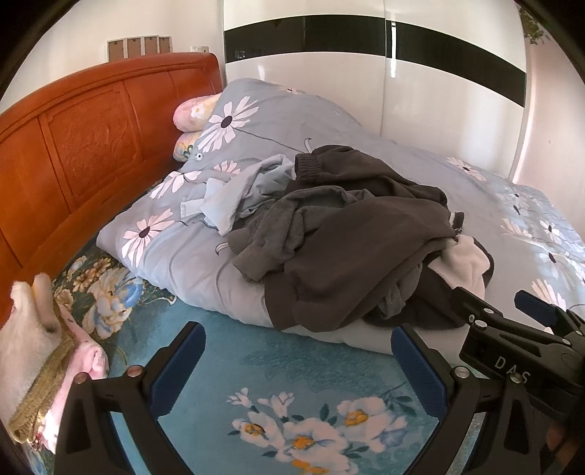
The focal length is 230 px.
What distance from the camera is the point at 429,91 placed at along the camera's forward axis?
893 millimetres

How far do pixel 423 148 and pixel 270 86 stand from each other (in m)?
1.006

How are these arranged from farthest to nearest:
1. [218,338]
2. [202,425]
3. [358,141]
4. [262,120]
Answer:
1. [358,141]
2. [262,120]
3. [218,338]
4. [202,425]

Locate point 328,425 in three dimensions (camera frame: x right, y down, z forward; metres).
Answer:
(0.040, 0.215, 0.217)

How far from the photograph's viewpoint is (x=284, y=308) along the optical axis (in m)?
0.291

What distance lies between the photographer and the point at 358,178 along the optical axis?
13.58 inches

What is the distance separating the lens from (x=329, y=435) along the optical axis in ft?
0.678

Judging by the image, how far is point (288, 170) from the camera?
0.457 metres

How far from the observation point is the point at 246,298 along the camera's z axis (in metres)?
0.318

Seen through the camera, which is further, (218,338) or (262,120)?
(262,120)

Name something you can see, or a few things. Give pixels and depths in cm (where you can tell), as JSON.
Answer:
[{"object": "light blue garment", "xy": [233, 193], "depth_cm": 40.8}, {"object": "folded grey-blue daisy quilt", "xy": [190, 251], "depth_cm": 37.5}, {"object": "white wardrobe", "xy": [366, 94], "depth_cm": 105.8}, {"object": "teal floral bedsheet", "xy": [292, 369], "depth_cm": 27.9}, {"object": "orange wooden headboard", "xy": [72, 153]}]

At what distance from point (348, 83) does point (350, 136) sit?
2.068 feet

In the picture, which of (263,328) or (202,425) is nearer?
(202,425)

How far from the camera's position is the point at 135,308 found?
1.152 feet

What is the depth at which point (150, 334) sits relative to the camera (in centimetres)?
31.3

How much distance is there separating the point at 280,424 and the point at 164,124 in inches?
42.73

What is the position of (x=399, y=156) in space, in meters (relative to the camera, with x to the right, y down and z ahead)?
(0.416, -0.391, 0.781)

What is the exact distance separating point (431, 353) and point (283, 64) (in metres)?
1.584
